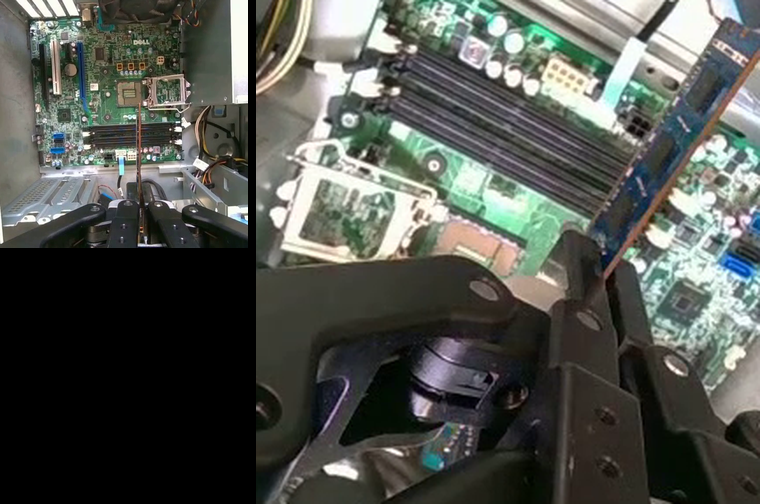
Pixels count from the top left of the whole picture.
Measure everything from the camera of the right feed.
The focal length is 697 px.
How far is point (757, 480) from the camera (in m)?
0.095
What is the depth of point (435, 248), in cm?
35.1
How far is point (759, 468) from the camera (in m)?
0.098
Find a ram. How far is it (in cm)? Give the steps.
Location: (678, 146)
Opposite edges: (603, 255), (748, 29)
Apparent size = √((748 - 603)² + (255 - 29)²) = 269 px
True size ≈ 5.8 cm
Distance = focal length × true size / apparent size = 697 × 5.8 / 269 = 15.0 cm
